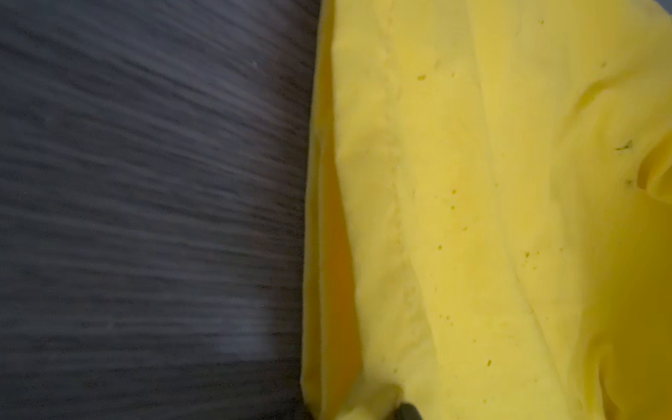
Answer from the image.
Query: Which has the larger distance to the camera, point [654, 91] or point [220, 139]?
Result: Point [654, 91].
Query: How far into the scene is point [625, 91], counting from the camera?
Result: 168 millimetres.
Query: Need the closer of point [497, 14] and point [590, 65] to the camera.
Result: Point [497, 14].
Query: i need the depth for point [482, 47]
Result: 113 millimetres.
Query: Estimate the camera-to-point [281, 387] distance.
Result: 90 millimetres.
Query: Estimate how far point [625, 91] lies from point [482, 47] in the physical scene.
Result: 110 millimetres.
